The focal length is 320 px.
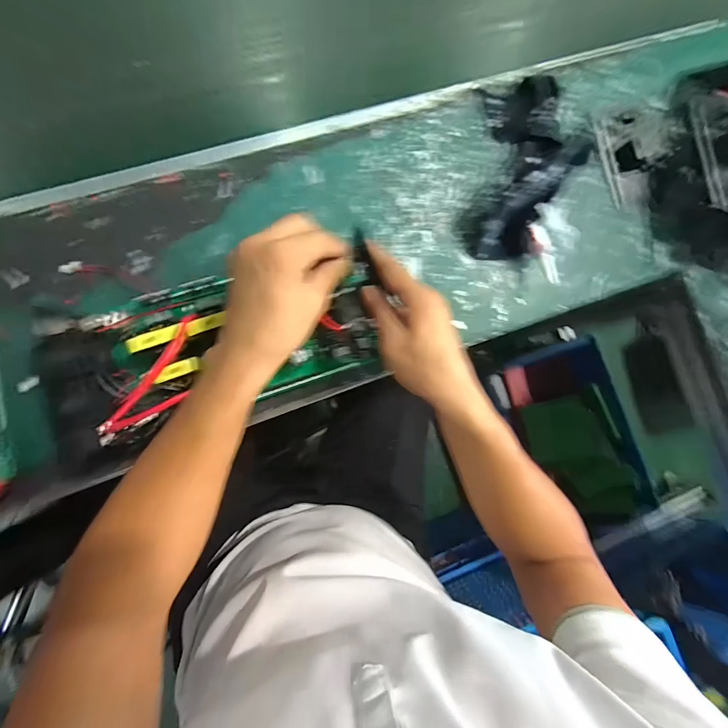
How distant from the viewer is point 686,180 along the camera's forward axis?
0.379 metres

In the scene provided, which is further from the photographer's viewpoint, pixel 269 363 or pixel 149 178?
pixel 149 178

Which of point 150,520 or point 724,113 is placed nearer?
point 150,520

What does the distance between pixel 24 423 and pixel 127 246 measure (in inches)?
7.67

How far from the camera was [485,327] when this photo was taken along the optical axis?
0.372 meters

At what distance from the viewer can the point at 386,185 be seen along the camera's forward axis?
1.193ft

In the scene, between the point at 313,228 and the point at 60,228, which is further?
the point at 60,228

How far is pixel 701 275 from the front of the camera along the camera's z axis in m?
0.397

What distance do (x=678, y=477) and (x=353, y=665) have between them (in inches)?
56.76

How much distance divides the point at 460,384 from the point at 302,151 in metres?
0.301

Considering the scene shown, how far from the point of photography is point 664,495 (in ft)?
3.873

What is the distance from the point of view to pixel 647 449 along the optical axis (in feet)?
3.986

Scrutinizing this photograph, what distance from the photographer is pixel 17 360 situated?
0.315 meters

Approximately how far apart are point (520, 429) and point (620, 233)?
687 mm

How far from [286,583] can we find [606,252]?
503 mm

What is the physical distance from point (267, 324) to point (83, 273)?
23.1cm

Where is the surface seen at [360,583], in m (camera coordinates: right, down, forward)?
(-0.003, 0.203, 0.301)

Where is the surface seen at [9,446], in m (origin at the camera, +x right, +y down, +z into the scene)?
(-0.332, 0.077, 0.306)

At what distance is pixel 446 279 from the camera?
0.367 meters

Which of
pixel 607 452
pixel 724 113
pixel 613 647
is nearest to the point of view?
pixel 613 647

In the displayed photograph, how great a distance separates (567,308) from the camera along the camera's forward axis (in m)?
0.380

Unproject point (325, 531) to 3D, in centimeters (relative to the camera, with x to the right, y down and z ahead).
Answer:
(-4.5, 19.6, 38.0)

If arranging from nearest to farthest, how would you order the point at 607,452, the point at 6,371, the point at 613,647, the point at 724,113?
1. the point at 613,647
2. the point at 6,371
3. the point at 724,113
4. the point at 607,452
